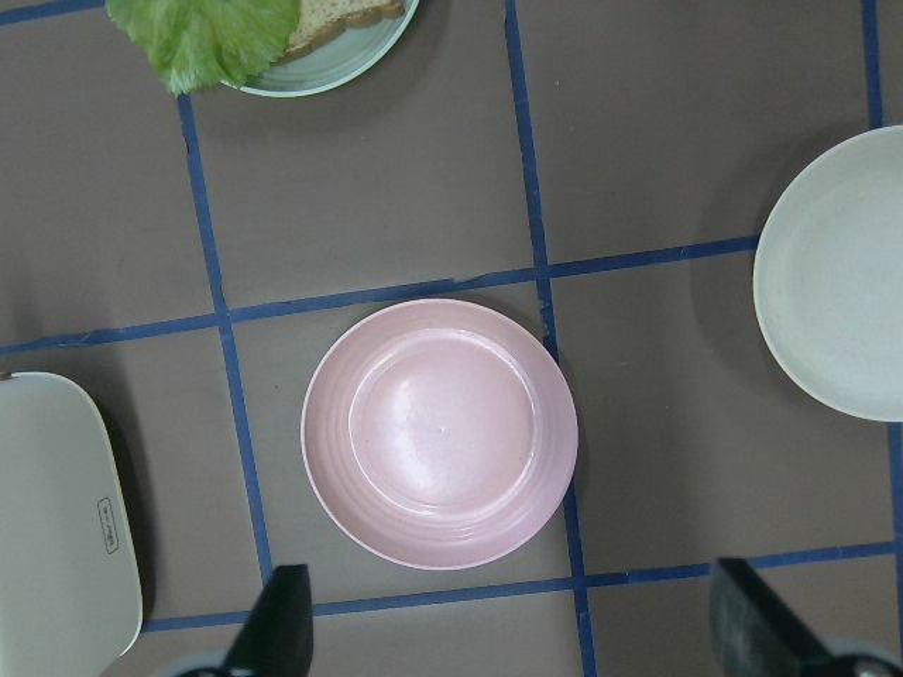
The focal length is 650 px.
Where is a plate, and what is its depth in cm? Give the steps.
Position in the image: (440, 419)
Edges: (302, 434), (576, 434)
Span in the image = 576 - 302 = 274 px
Real span: about 20.3 cm
Depth = focal length * real span / span in the image = 650 * 20.3 / 274 = 48.2 cm
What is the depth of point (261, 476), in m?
0.512
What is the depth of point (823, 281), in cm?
46.3
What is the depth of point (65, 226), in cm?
49.5
